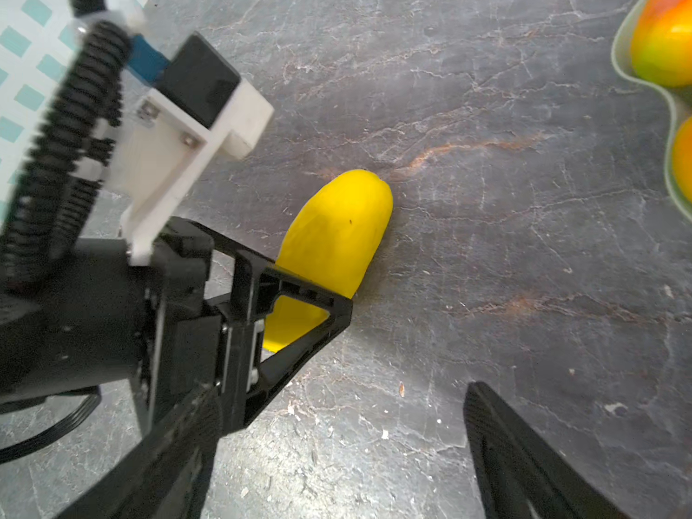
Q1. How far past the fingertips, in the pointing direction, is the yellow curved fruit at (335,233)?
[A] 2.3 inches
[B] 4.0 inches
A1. B

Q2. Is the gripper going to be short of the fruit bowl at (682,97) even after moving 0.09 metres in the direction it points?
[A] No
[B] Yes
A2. A

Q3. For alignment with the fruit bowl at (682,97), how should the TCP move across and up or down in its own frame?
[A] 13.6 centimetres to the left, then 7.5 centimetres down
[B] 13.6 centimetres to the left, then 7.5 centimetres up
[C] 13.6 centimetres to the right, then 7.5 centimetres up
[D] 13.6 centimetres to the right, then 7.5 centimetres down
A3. C

